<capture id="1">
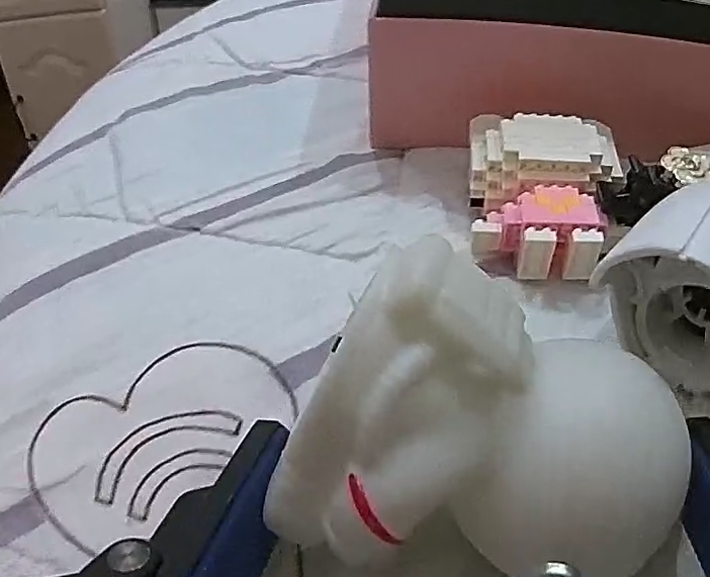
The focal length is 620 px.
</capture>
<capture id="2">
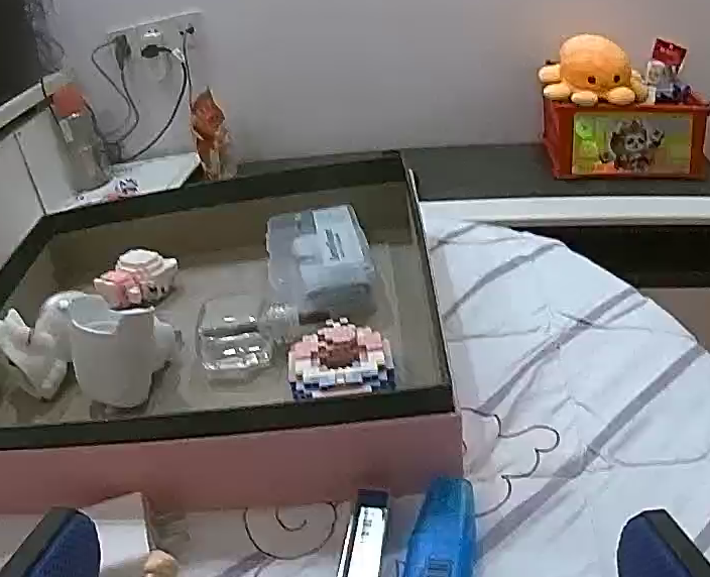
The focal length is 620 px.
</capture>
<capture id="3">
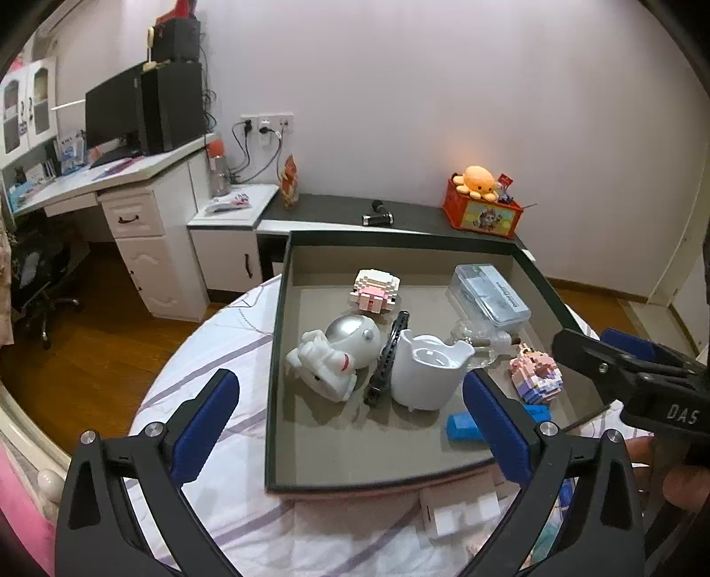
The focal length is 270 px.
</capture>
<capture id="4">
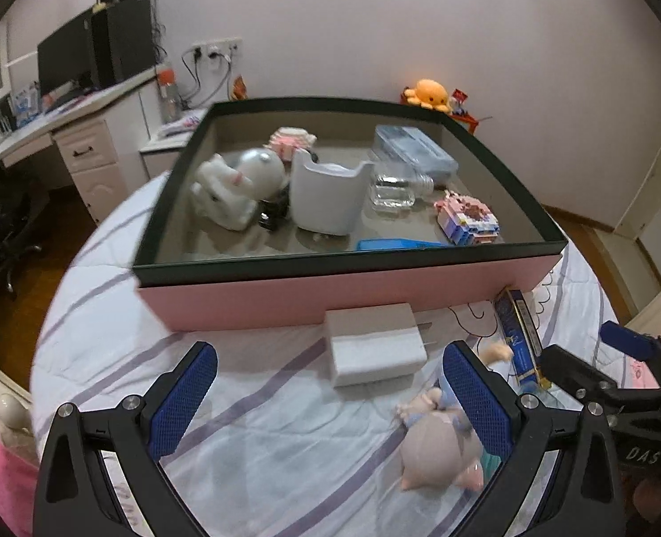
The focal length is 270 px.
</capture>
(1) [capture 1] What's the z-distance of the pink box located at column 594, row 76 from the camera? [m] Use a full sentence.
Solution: The photo places the pink box located at column 594, row 76 at a depth of 0.171 meters.
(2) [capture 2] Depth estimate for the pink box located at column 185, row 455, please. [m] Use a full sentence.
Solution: The distance between the lens and the pink box located at column 185, row 455 is 0.242 meters.
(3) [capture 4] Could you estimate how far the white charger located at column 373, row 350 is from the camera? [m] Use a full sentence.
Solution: The photo places the white charger located at column 373, row 350 at a depth of 0.132 meters.
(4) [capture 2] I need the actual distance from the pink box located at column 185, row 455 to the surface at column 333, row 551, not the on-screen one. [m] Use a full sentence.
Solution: The straight-line distance between the pink box located at column 185, row 455 and the surface at column 333, row 551 is 0.072 meters.
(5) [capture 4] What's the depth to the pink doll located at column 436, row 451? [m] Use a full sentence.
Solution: Along the camera's viewing axis, the pink doll located at column 436, row 451 is 0.089 meters out.
